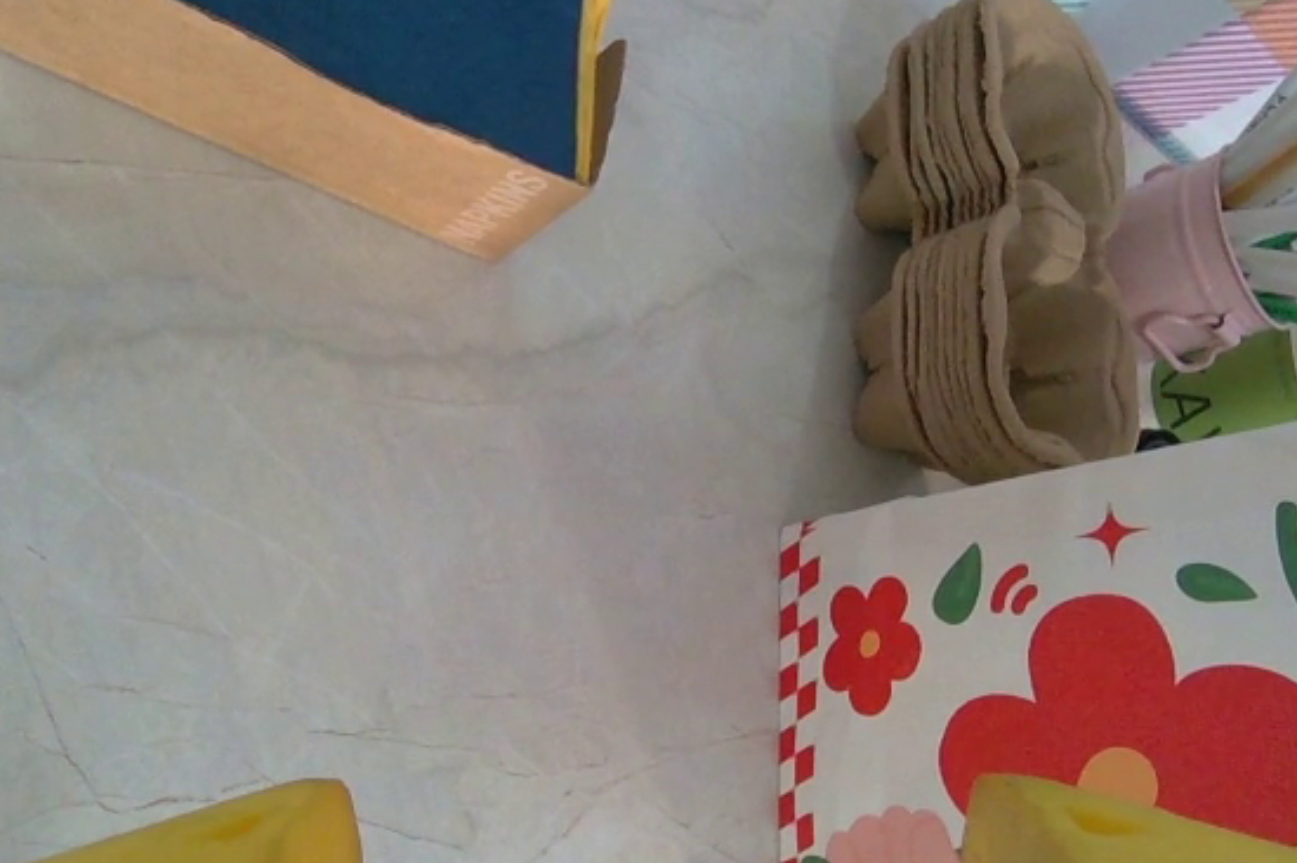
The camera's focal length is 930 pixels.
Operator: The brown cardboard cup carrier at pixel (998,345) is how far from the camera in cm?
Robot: 33.4
